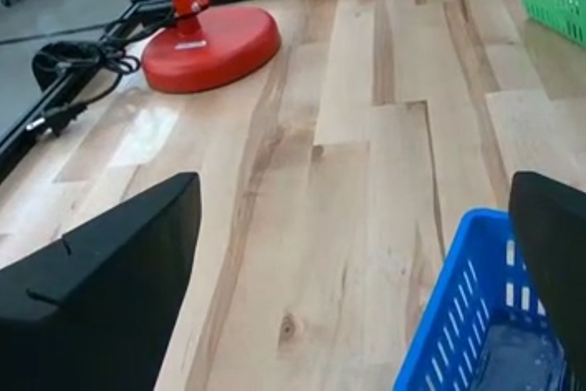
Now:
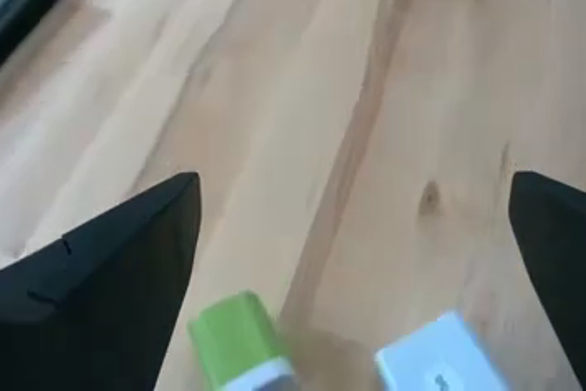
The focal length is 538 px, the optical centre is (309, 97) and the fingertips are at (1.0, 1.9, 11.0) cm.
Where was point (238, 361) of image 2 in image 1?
out of view
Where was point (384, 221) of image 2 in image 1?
[250, 357]
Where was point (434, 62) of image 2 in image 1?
[283, 219]
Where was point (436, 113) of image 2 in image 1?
[288, 258]
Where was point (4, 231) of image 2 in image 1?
out of view
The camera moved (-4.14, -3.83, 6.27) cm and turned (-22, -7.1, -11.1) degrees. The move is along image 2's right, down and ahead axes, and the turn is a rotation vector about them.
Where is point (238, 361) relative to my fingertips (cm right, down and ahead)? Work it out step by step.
Same point in image 1: out of view, so can't triangulate
Depth by eye ~ 18.4 cm
Right of the camera = (x - centre x) * depth / focal length = (238 - 309) * 18.4 / 538 = -2.4 cm
Down from the camera = (y - centre y) * depth / focal length = (361 - 97) * 18.4 / 538 = 9.0 cm
From the fingertips = (right, down, depth) - fingertips = (-2.4, 9.0, 18.4) - (1.0, 1.9, 11.0) = (-3.4, 7.1, 7.4) cm
Is that point where the fingertips would close? no
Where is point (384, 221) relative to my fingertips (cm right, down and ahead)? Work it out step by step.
Same point in image 1: (250, 357)
Lens distortion: small
With the camera's turn undone = (250, 357) rotated by (22, 7.1, 11.1) degrees = (295, 124)
Shift in y = 124 - 221 = -97 px
Pixels from centre = 124 - 97 = 27 px
Depth = (focal length * move down - pixels from centre * move ahead) / shift = (538 * (-3.83) - 27 * 6.27) / (-97) = (-2060.54 - 169.29) / (-97) = -2229.83 / (-97) = 23.0 cm
Right of the camera = (x - centre x) * depth / focal length = (384 - 309) * 23.0 / 538 = 3.2 cm
Down from the camera = (y - centre y) * depth / focal length = (221 - 97) * 23.0 / 538 = 5.3 cm
From the fingertips = (right, down, depth) - fingertips = (3.2, 5.3, 23.0) - (1.0, 1.9, 11.0) = (2.2, 3.4, 12.0) cm
Is that point where the fingertips would close? no
